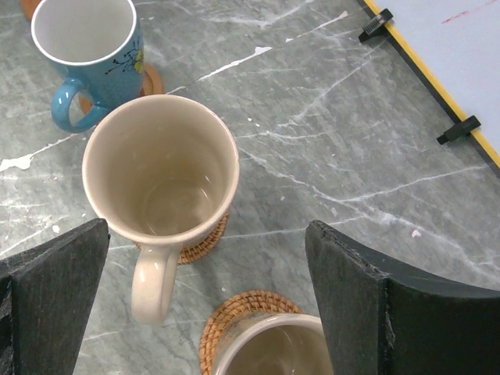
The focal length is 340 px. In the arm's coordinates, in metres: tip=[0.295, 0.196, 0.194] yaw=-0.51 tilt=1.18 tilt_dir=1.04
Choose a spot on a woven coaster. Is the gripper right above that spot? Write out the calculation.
Woven coaster: at (253, 301)
Going straight down, the gripper lands at: (204, 263)
Gap right in the image ≈ 0.045 m
Gap up in the image ≈ -0.034 m
Image right, in the arm's axes = (cos(yaw), sin(yaw)) = (cos(-0.51), sin(-0.51)) = (0.873, -0.488)
Image up, in the arm's axes = (-sin(yaw), cos(yaw)) = (0.488, 0.873)
Move = gap right × image right + gap up × image up = 0.045 × (0.873, -0.488) + (-0.034) × (0.488, 0.873) = (0.023, -0.052) m
New position = tip + move = (0.295, 0.196) + (0.023, -0.052) = (0.318, 0.144) m
Length of the move = √(0.023² + (-0.052)²) = 0.057 m
Lined up (within 0.02 m)? 0.057 ≥ 0.02, so no
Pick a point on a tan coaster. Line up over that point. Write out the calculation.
Tan coaster: at (151, 85)
Going straight down, the gripper lands at: (204, 263)
Gap right in the image ≈ -0.061 m
Gap up in the image ≈ 0.189 m
Image right, in the arm's axes = (cos(yaw), sin(yaw)) = (cos(-0.51), sin(-0.51)) = (0.873, -0.488)
Image up, in the arm's axes = (-sin(yaw), cos(yaw)) = (0.488, 0.873)
Move = gap right × image right + gap up × image up = -0.061 × (0.873, -0.488) + 0.189 × (0.488, 0.873) = (0.039, 0.195) m
New position = tip + move = (0.295, 0.196) + (0.039, 0.195) = (0.334, 0.391) m
Length of the move = √(0.039² + 0.195²) = 0.199 m
Lined up already (within 0.02 m)? 0.199 ≥ 0.02, so no
